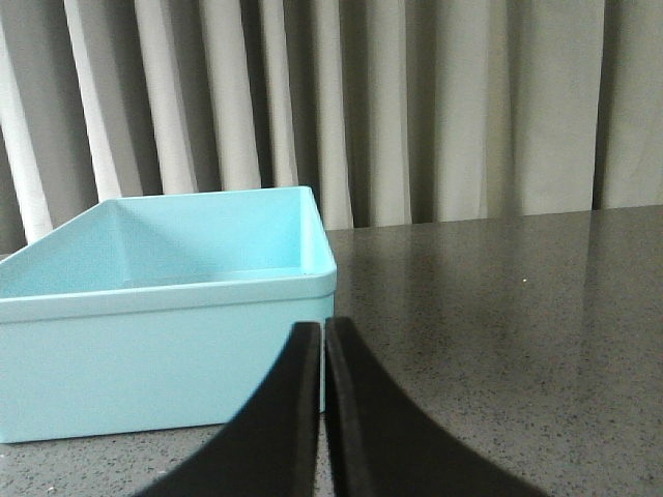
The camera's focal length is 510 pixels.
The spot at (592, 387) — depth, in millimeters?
The camera is 353 millimeters from the spot at (592, 387).

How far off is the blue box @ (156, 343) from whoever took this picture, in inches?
I'd estimate 12.0 inches.

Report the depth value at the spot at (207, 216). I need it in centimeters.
58.9 centimeters or so.

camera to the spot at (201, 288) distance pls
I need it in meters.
Roughly 0.296 meters.

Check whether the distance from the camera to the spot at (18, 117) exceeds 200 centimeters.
no

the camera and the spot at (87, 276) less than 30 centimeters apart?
no

